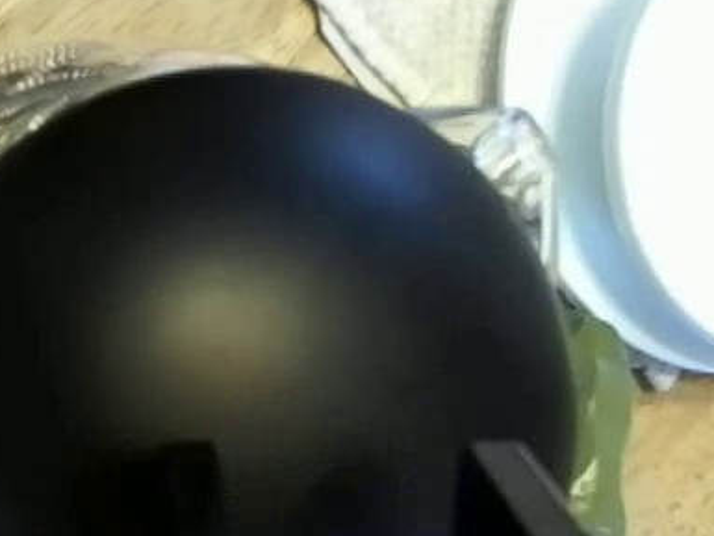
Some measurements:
am i right that the spot at pixel column 316, row 282 is further from camera than the spot at pixel column 629, row 54 Answer: No
Tell me the distance from the camera to the spot at pixel column 664, row 355. Answer: Approximately 44.2 cm
What's the distance from my viewpoint to the spot at pixel column 199, row 132? Answer: Approximately 18.7 cm
